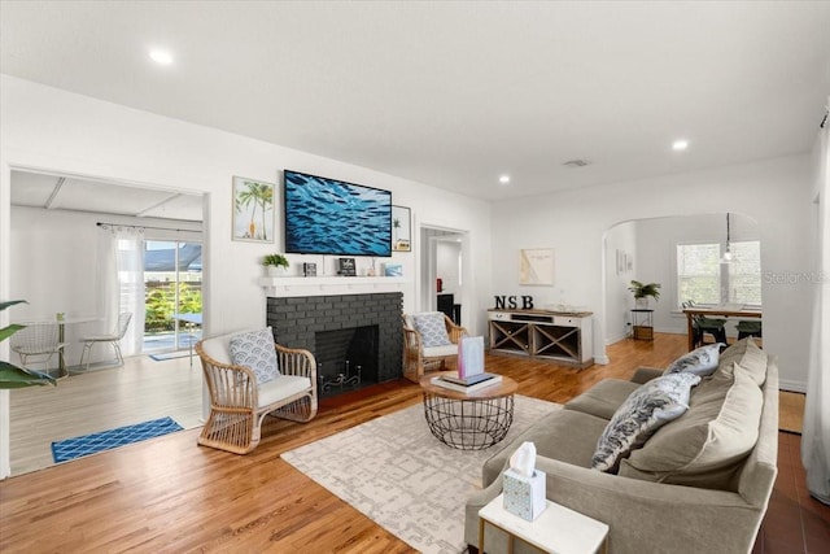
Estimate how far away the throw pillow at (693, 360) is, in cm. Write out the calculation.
Edge pixels: (662, 373), (720, 356)
Physical span ≈ 36.7 cm
Span in pixels = √((720 − 662)² + (373 − 356)²) = 60 px
Focal length ≈ 390 px
Depth = focal length × physical span / span in pixels = 390 × 36.7 / 60 = 238.6 cm
